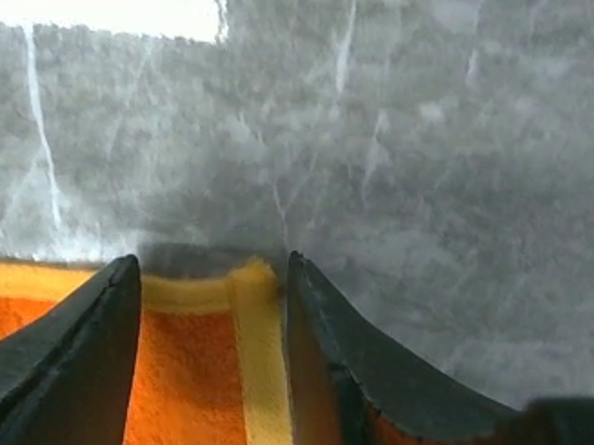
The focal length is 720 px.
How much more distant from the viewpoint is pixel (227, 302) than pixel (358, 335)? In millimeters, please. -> Approximately 51 mm
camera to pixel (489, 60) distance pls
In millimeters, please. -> Approximately 139 mm
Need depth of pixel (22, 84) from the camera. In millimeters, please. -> Approximately 145 mm
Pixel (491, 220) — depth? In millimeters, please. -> Approximately 147 mm
